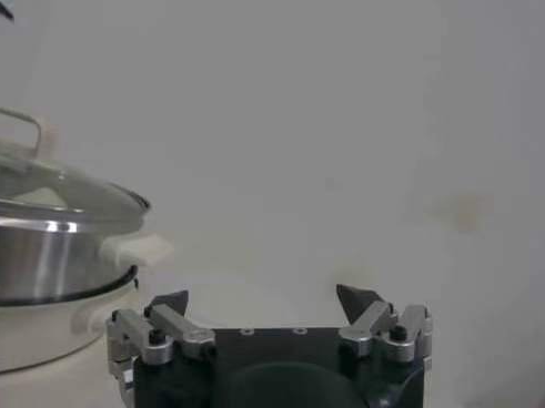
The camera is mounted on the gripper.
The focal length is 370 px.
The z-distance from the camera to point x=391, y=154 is 62.2 centimetres.
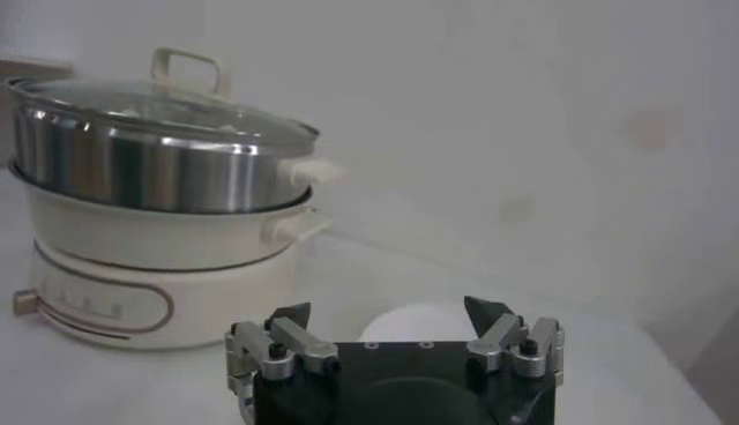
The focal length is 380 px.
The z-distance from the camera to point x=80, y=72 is 83.4 centimetres.
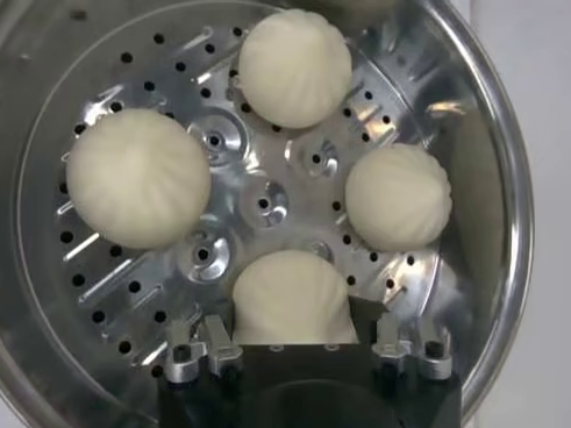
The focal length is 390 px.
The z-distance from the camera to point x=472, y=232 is 25.3 centimetres.
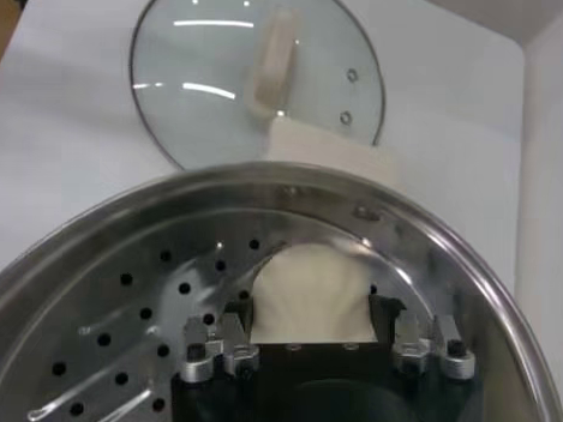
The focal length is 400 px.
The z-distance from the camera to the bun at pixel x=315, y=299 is 23.3 centimetres.
